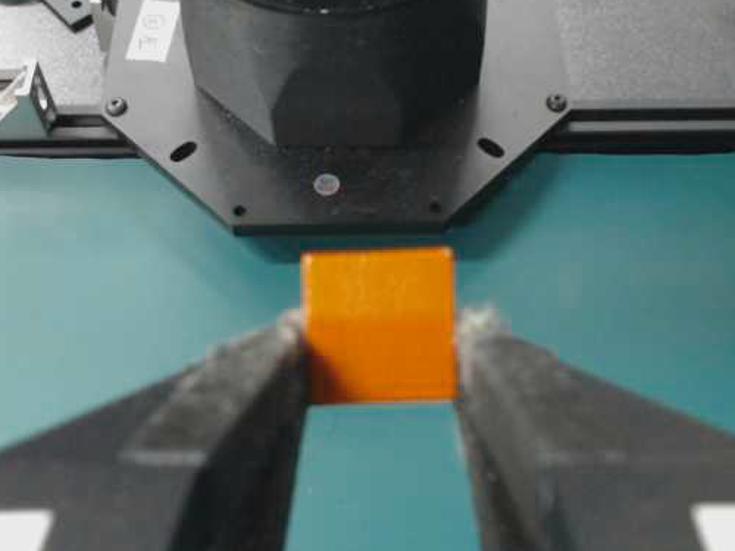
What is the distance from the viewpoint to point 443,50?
1.107ft

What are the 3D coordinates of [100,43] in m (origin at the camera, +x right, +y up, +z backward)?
(-0.116, 0.101, -0.421)

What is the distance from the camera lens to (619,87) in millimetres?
406

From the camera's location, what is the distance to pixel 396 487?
0.33m

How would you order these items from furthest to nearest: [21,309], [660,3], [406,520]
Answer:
[660,3]
[21,309]
[406,520]

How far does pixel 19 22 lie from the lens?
1.439 ft

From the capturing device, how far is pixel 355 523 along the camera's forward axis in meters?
0.32

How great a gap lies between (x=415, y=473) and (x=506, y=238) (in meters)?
0.11

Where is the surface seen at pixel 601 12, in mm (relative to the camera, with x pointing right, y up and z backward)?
(105, 118, -430)

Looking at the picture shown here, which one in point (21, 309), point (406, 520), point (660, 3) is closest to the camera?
point (406, 520)

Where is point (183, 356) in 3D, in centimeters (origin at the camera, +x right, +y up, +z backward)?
(-6.8, -3.0, -35.3)

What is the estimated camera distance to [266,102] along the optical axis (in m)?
0.35

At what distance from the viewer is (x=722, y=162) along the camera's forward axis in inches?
15.71

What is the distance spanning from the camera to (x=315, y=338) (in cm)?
15.5

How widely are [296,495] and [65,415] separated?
0.290 ft

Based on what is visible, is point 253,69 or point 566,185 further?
point 566,185

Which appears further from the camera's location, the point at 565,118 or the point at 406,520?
the point at 565,118

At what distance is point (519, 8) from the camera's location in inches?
15.33

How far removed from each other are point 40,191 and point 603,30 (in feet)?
0.82

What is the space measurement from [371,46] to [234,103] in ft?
0.24

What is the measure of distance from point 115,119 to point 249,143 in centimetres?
5.5

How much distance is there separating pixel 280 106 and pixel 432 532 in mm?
160
